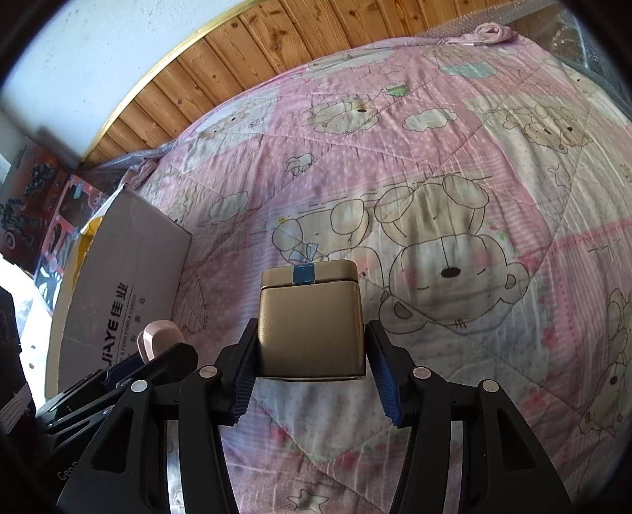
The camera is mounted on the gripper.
Need depth of the surface at <454, 255> from the camera.
(A) 15.2cm
(B) 9.8cm
A
Is the quilt @ <435, 158> more distant from the camera than 11cm?
(A) Yes
(B) No
A
If I drew a straight line from the quilt @ <435, 158> to the gold tin @ <310, 320>, how long would it be?
(A) 9.9cm
(B) 19.2cm
(C) 37.3cm
B
Let me know whether the gold tin @ <310, 320> is farther from the camera than 20cm.
(A) Yes
(B) No
B
How far away from the viewer does the surface at <339, 389> sit?
(A) 29.8cm
(B) 14.5cm
B
Given the surface at <291, 75> and the surface at <158, 331>, return the one farther from the camera.
(A) the surface at <291, 75>
(B) the surface at <158, 331>
A
Work out whether the surface at <175, 196> or the surface at <217, 194> is the more distant one.
(A) the surface at <175, 196>
(B) the surface at <217, 194>
A
What's the depth of the surface at <177, 359> in this frame?
(A) 7.5cm
(B) 4.9cm
(C) 11.5cm
C
